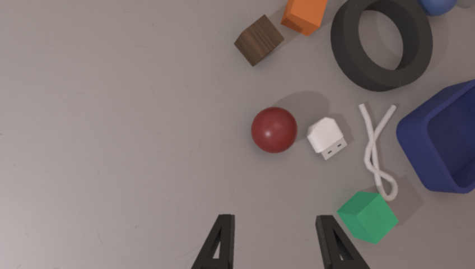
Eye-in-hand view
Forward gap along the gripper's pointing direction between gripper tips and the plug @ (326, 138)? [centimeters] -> That'd be 18.4cm.
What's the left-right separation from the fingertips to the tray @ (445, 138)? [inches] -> Roughly 8.5in right for the tray @ (445, 138).
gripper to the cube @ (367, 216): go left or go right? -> Right, judging by the image.
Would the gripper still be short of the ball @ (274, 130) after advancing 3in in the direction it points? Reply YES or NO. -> YES
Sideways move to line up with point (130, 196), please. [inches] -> My estimate is 4.4in left.
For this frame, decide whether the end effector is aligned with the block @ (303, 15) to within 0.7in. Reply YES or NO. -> NO
